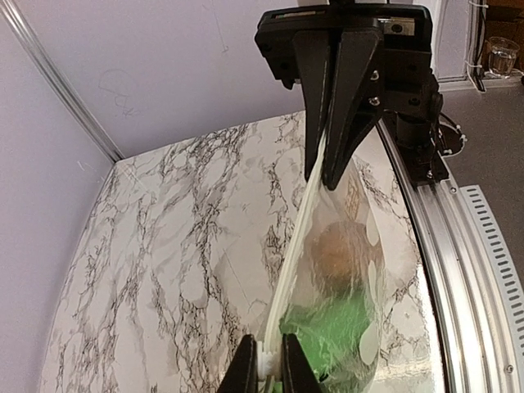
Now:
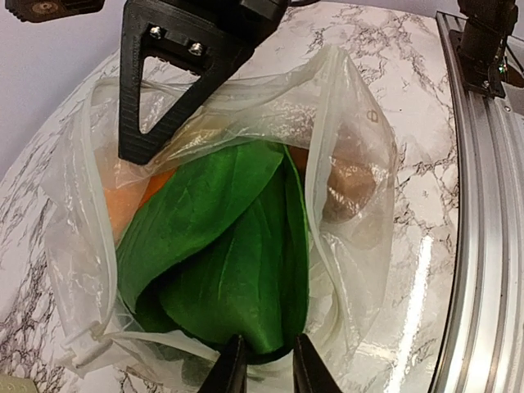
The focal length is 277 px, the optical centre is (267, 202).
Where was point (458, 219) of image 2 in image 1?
[435, 323]
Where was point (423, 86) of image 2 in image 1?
[379, 204]
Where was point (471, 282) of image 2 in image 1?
[456, 363]
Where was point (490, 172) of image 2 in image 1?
[452, 267]
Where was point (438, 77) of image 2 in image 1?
[388, 185]
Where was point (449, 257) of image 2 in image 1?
[436, 354]
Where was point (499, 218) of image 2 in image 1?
[467, 304]
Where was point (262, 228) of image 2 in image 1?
out of view
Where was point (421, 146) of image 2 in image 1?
[393, 273]
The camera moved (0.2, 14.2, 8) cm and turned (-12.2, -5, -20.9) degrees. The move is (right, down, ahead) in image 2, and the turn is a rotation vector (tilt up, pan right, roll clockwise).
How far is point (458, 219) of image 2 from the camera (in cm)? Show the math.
In image 1: (435, 323)
Lens distortion: too large to triangulate
Estimated depth ≈ 20.7 cm
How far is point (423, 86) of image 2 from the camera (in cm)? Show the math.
In image 1: (379, 204)
Lens distortion: too large to triangulate
Estimated depth ≈ 30.2 cm
